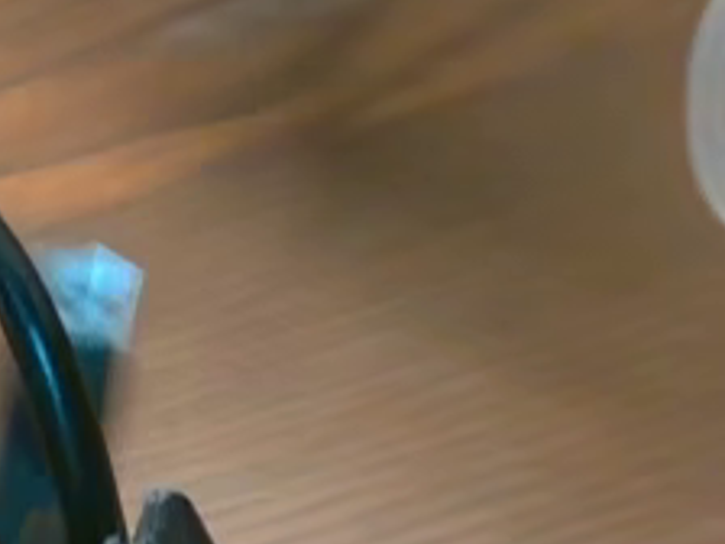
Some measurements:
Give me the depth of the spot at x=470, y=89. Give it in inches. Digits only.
12.3
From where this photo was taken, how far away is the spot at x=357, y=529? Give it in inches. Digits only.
11.4
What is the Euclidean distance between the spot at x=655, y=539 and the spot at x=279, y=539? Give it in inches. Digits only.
3.7
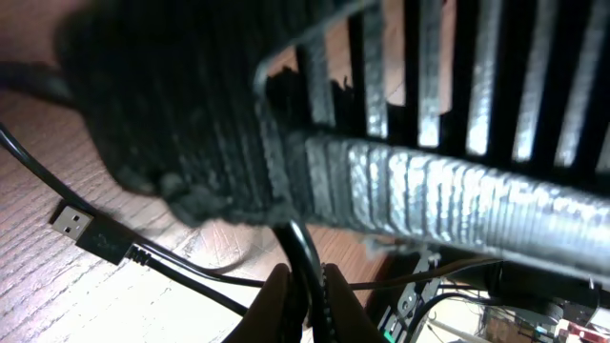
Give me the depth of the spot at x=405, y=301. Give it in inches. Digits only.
13.1
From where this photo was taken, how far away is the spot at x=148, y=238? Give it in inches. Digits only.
6.6
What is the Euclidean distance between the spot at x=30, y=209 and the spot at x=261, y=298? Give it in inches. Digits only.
5.0
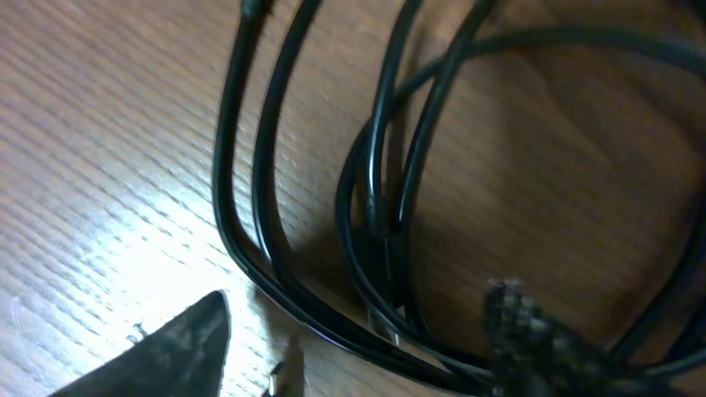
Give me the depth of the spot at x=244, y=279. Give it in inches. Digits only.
4.3
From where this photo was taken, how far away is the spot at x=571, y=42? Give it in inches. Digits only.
4.2
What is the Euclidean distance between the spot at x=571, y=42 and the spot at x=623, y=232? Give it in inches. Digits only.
2.4
